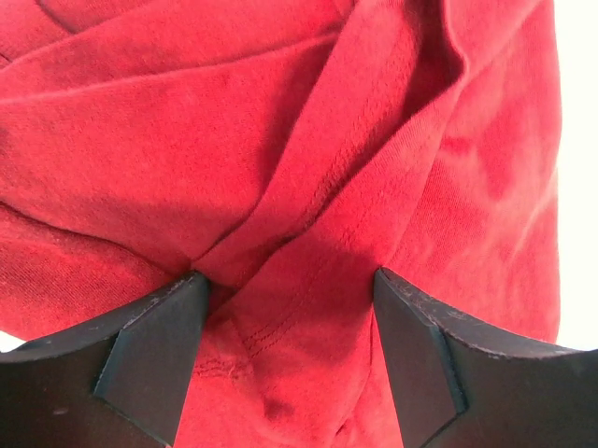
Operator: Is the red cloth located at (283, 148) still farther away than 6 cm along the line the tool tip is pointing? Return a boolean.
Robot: False
